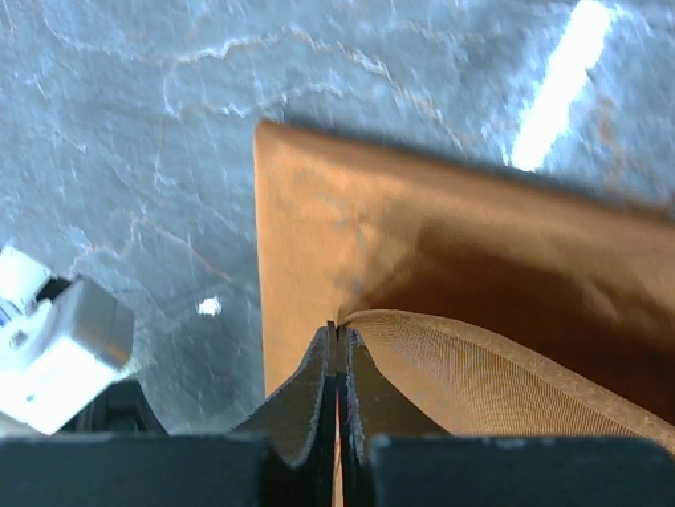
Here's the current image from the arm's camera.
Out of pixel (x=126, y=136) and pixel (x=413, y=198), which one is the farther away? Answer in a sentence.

Pixel (x=126, y=136) is farther.

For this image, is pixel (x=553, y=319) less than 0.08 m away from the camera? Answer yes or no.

no

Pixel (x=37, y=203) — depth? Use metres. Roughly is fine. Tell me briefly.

Looks like 0.35 m.

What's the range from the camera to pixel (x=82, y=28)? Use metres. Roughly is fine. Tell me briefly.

0.25 m.

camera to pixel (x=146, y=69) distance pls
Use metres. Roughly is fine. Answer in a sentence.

Its depth is about 0.23 m.

